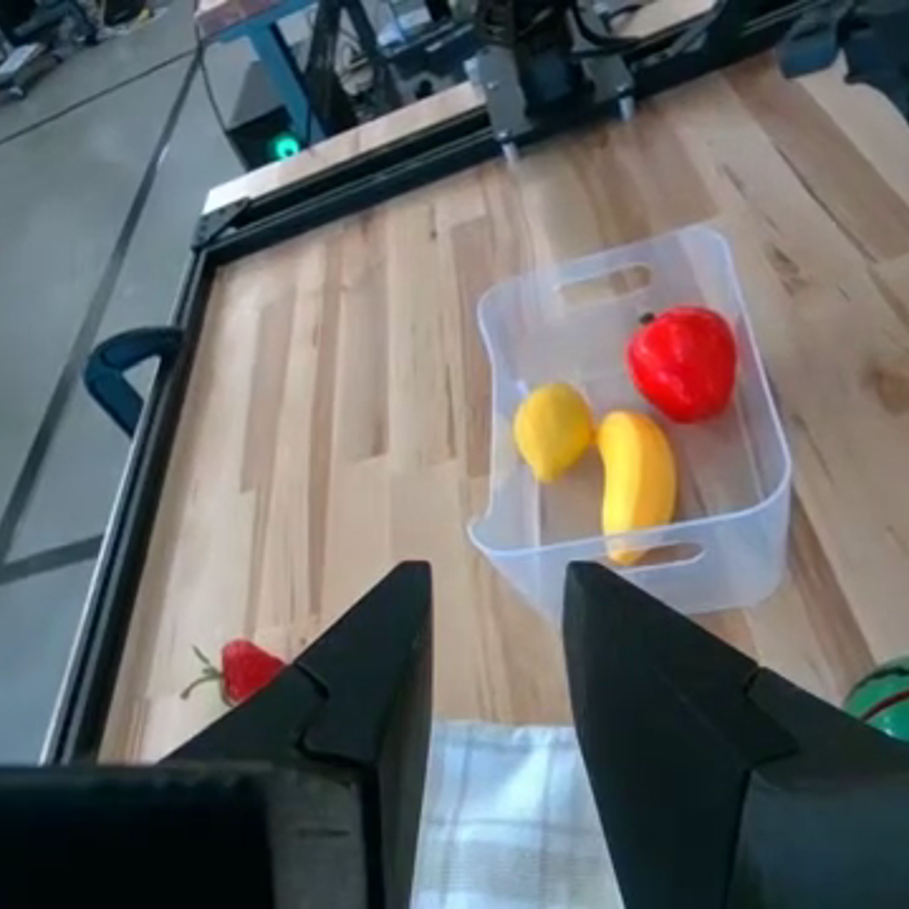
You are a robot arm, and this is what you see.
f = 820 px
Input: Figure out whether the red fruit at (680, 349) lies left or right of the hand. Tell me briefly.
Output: Right, that's it.
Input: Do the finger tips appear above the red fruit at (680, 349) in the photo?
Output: No.
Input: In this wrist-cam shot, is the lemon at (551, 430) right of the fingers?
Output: yes
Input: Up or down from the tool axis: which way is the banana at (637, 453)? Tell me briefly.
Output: It's down.
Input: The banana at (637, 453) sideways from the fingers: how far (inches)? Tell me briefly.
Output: That's 3.7 inches to the right.
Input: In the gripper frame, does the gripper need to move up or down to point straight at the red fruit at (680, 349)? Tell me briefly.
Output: Shift down.
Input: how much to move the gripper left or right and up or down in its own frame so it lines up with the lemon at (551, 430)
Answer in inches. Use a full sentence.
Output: Move the gripper 2.1 inches to the right and 3.4 inches down.
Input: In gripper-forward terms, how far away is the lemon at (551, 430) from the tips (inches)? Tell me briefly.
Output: The lemon at (551, 430) is 13.8 inches ahead.
